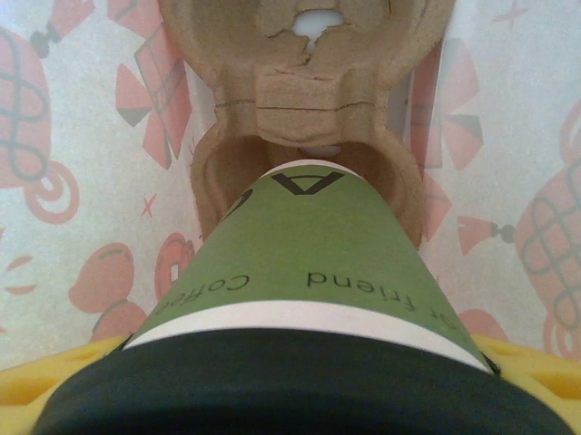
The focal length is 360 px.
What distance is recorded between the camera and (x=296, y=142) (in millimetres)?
156

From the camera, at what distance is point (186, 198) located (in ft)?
0.523

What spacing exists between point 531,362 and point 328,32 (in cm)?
14.6

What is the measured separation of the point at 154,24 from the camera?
0.126 meters

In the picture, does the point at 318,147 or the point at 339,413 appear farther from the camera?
the point at 318,147

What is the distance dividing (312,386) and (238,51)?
14.0 centimetres

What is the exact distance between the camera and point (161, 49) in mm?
131

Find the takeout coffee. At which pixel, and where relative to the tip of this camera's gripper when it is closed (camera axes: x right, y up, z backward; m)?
(312, 246), offset (0.004, 0.029, 0.016)

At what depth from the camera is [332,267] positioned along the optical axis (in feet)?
0.227

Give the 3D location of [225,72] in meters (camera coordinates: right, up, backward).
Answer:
(-0.025, 0.061, -0.147)

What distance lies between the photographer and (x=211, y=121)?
0.166 m

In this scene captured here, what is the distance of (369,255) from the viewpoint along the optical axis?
76mm

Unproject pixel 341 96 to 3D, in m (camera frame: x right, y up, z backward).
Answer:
(0.023, 0.050, -0.144)

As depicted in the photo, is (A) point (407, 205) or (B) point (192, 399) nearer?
(B) point (192, 399)

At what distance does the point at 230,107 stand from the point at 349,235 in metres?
0.097

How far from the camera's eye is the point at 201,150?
0.162 meters

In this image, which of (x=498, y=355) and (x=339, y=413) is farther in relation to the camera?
(x=498, y=355)
